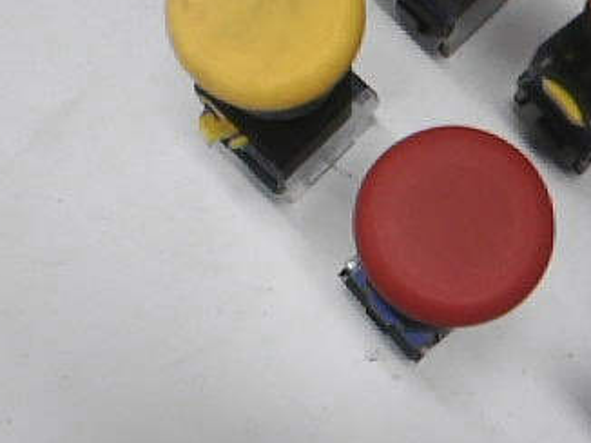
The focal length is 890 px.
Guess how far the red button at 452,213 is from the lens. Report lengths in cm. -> Its depth is about 16.8 centimetres.
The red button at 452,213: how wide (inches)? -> Around 1.5 inches, I'd say.
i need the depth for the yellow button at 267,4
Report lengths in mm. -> About 171 millimetres.
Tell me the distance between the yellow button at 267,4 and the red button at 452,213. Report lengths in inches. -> approx 2.1 inches
